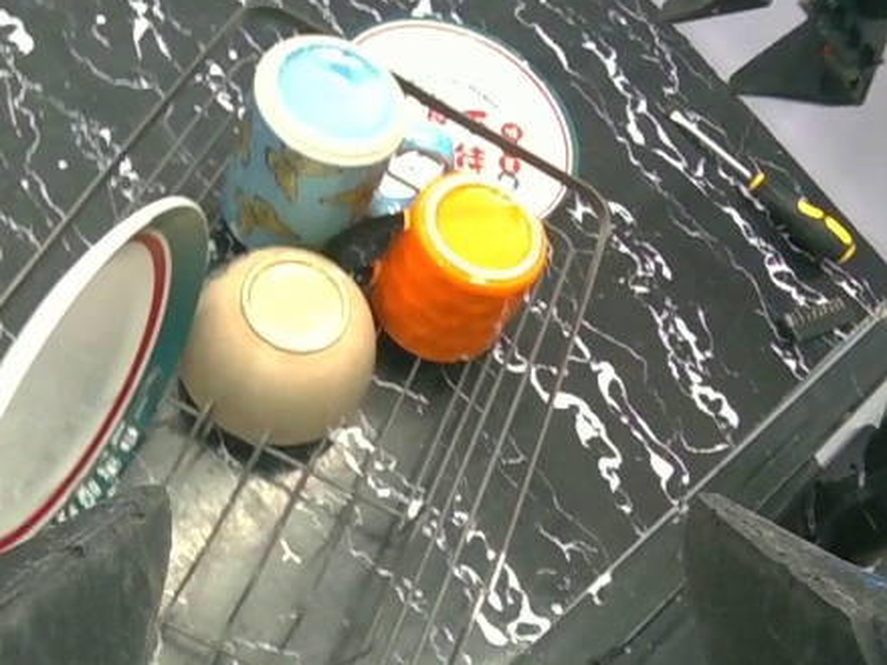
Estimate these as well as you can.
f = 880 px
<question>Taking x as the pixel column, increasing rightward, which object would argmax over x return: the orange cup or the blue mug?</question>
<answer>The orange cup</answer>
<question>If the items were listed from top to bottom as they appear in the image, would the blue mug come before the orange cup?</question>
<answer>Yes</answer>
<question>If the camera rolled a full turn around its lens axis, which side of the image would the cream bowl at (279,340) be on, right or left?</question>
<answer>Left</answer>
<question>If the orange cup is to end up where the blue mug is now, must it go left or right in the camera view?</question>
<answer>Left</answer>
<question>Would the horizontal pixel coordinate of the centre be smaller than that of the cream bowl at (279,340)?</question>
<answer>No</answer>
